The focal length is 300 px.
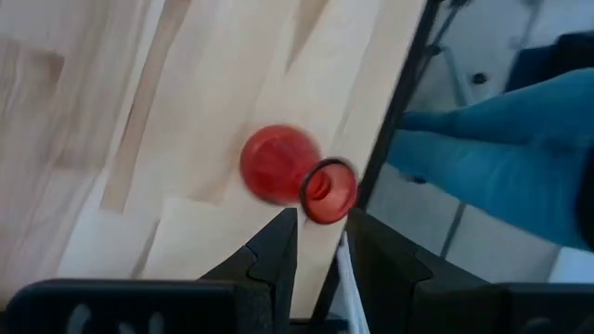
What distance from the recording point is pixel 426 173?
85.4cm

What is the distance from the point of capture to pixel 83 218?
22.1 cm

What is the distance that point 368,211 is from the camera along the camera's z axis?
0.344 metres

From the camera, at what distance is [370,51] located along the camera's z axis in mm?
301

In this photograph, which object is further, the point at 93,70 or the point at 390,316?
the point at 93,70

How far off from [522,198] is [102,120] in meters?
0.733

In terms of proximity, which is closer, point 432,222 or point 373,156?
point 373,156

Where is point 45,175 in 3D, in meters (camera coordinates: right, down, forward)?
(-0.175, 0.004, 0.205)

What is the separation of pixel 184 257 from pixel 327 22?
0.247 metres

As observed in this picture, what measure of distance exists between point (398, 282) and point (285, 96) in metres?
0.228

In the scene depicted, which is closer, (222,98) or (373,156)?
(222,98)

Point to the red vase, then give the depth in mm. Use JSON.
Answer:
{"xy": [282, 167], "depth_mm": 231}

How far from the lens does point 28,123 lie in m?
0.195

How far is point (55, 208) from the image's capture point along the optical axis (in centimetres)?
21.2

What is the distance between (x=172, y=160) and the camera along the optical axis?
240 millimetres

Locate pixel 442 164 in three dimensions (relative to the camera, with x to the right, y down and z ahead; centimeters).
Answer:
(38.4, -1.4, 80.2)

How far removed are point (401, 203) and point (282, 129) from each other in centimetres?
141.4

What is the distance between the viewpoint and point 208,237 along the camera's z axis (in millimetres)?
268
